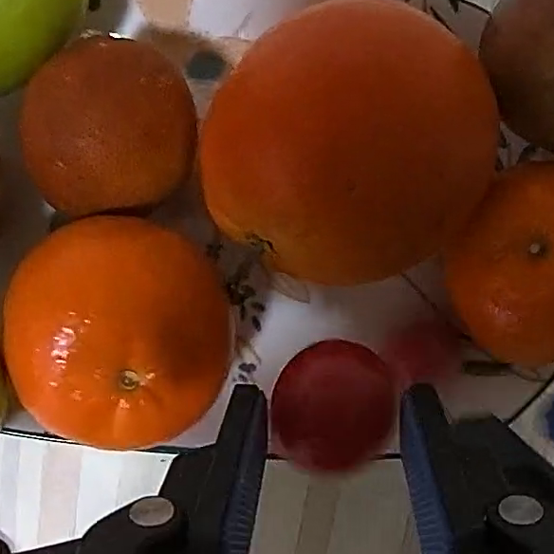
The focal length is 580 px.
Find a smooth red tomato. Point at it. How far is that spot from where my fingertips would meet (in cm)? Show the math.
Where the fingertips would meet: pixel (327, 399), depth: about 13.1 cm
Smooth red tomato: pixel (332, 398), depth: about 11.9 cm
Ahead = object depth - fingertip depth = 11.9 - 13.1 = -1.2 cm
Right of the fingertips: about 0.1 cm
Down from the fingertips: about -0.3 cm
Straight-line distance = sqrt(ahead^2 + right^2 + down^2) = sqrt((-1.2)^2 + 0.1^2 + (-0.3)^2) = 1.2 cm
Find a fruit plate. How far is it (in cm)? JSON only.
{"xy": [200, 13], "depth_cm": 18.8}
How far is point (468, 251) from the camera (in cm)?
16.7
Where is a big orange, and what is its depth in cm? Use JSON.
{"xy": [116, 313], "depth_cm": 13.1}
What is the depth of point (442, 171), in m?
0.140
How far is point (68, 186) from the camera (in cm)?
14.4
